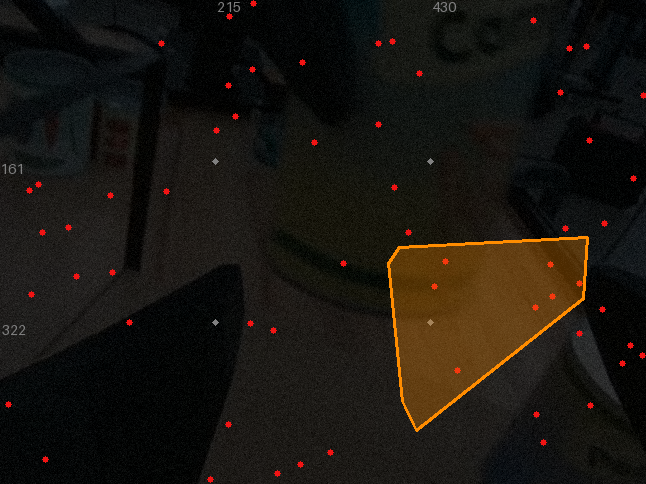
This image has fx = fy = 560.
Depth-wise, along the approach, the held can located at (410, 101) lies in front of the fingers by 39 mm.
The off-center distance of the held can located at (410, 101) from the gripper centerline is 1 mm left.
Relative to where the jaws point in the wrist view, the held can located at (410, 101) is 28 mm up.
